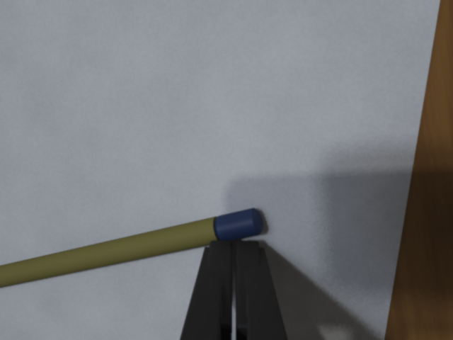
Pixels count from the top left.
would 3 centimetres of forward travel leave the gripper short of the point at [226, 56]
nope

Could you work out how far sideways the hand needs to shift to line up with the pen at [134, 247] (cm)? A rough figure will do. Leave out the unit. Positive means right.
-3

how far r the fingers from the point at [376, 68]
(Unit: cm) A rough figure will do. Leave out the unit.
7

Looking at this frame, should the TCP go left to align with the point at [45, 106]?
yep

